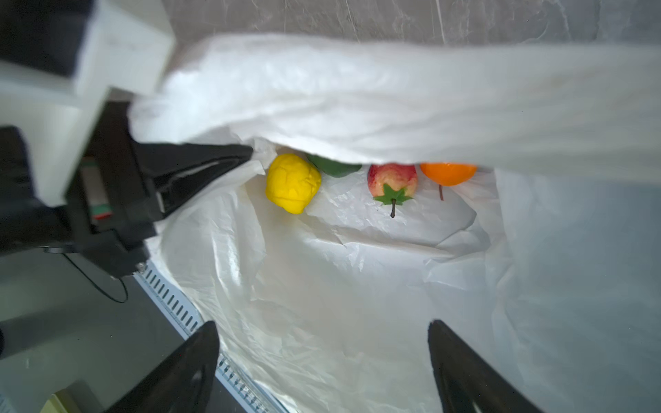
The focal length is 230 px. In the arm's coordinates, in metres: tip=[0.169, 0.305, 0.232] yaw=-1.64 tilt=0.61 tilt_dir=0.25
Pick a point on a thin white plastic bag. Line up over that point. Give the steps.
Thin white plastic bag: pixel (358, 285)
Where the gripper would land: (361, 263)
Error right in the picture ≈ -0.004 m
Error up in the picture ≈ -0.027 m
Picture right, in the arm's axes = (cos(yaw), sin(yaw)) = (cos(-1.64), sin(-1.64)) = (-0.069, -0.998)
Picture up, in the arm's axes = (-sin(yaw), cos(yaw)) = (0.998, -0.069)
Move = error right * picture right + error up * picture up = -0.004 * (-0.069, -0.998) + (-0.027) * (0.998, -0.069) = (-0.027, 0.006) m
New position = tip + move = (0.169, 0.305) + (-0.027, 0.006) = (0.142, 0.311) m
Distance to move = sqrt((-0.027)^2 + 0.006^2) = 0.028 m
Lined up already (within 0.02 m)? 0.028 >= 0.02, so no
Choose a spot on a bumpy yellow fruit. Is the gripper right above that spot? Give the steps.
Bumpy yellow fruit: pixel (293, 188)
Where the gripper would land: (361, 263)
Error right in the picture ≈ -0.075 m
Error up in the picture ≈ 0.088 m
Picture right, in the arm's axes = (cos(yaw), sin(yaw)) = (cos(-1.64), sin(-1.64)) = (-0.069, -0.998)
Picture up, in the arm's axes = (-sin(yaw), cos(yaw)) = (0.998, -0.069)
Move = error right * picture right + error up * picture up = -0.075 * (-0.069, -0.998) + 0.088 * (0.998, -0.069) = (0.093, 0.069) m
New position = tip + move = (0.169, 0.305) + (0.093, 0.069) = (0.262, 0.374) m
Distance to move = sqrt(0.093^2 + 0.069^2) = 0.116 m
Lined up (within 0.02 m)? 0.116 >= 0.02, so no
